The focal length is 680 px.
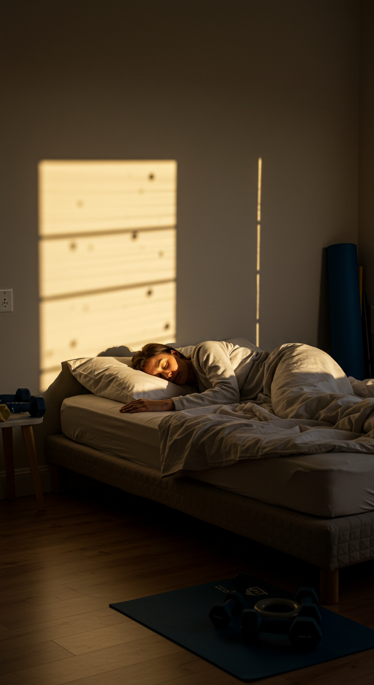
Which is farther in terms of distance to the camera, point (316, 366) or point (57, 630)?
point (316, 366)

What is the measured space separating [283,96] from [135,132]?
1138mm

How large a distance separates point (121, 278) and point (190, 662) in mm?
2239

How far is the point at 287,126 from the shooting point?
14.1 feet

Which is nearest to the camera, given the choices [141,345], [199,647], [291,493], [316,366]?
[199,647]

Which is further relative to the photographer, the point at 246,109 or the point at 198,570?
the point at 246,109

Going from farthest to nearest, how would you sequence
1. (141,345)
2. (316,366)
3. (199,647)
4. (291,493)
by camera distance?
1. (141,345)
2. (316,366)
3. (291,493)
4. (199,647)

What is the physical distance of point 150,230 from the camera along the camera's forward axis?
12.3ft

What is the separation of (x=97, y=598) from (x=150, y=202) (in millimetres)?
2218

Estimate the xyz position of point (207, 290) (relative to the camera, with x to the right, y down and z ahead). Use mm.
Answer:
(121, -304, 3990)

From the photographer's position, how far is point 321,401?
107 inches

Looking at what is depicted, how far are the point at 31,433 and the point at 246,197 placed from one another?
6.44 ft

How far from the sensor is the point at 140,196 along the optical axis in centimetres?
371

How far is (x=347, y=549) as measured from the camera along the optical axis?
212cm

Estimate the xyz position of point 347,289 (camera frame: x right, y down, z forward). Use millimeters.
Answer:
(1044, -344, 4434)

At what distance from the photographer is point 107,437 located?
313 centimetres

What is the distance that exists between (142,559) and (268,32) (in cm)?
323

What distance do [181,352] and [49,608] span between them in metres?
1.78

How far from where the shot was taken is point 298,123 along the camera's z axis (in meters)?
4.34

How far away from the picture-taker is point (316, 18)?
4.39 meters

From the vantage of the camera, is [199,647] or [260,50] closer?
[199,647]

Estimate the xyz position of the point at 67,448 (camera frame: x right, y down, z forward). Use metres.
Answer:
(-0.59, 0.53, 3.37)

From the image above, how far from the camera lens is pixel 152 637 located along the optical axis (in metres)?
1.95
